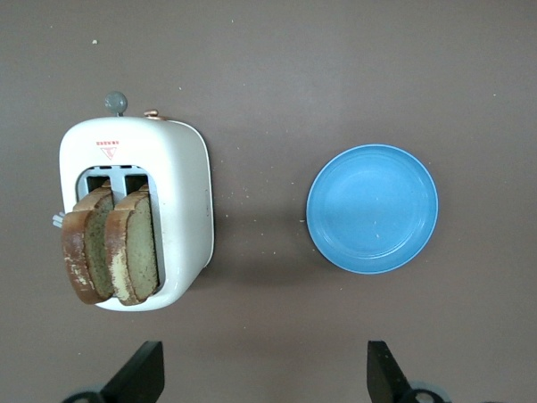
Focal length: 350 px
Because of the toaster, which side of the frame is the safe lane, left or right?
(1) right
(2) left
1
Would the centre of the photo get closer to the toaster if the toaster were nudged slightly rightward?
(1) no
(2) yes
2
